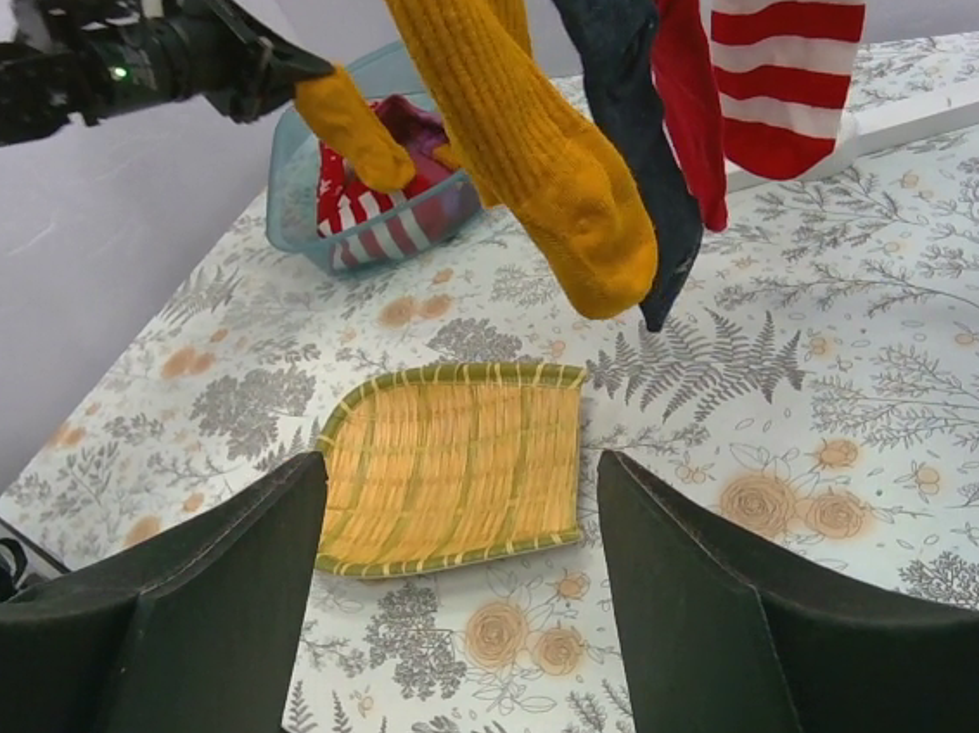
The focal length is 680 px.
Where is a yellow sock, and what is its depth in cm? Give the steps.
Pixel: (332, 106)
Edges: (313, 80), (396, 189)
Size in pixels = √((396 - 313)² + (189 - 80)²) = 137 px
True size ≈ 11.8 cm
Depth = focal length · true size / size in pixels = 680 · 11.8 / 137 = 58.6 cm
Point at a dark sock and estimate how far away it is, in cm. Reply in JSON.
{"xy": [609, 16], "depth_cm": 22.6}
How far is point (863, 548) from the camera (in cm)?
35.5
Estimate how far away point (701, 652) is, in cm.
8.4
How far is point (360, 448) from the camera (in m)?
0.53
